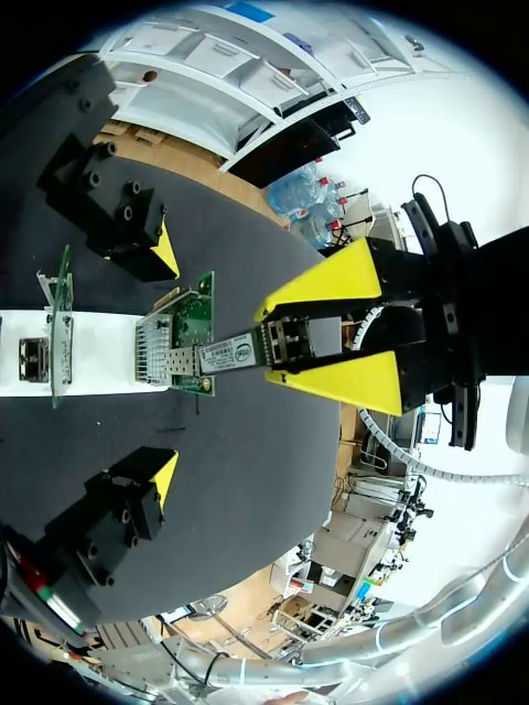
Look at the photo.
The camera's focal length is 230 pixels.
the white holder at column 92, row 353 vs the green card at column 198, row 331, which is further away the white holder
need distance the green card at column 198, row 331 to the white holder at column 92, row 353 0.133 meters
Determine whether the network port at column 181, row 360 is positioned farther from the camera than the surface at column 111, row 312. no
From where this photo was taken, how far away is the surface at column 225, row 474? 0.296 meters
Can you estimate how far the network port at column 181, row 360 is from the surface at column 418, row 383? 0.131 meters
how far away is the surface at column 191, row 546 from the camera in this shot 0.246 meters
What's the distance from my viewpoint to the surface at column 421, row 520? 1.633 meters
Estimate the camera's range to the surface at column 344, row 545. 1.299 meters
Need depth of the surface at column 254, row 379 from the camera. 0.337 meters
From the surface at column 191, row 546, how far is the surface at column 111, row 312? 0.325 meters
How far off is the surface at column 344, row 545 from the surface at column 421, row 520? 1.218 meters
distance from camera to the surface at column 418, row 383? 0.088 meters
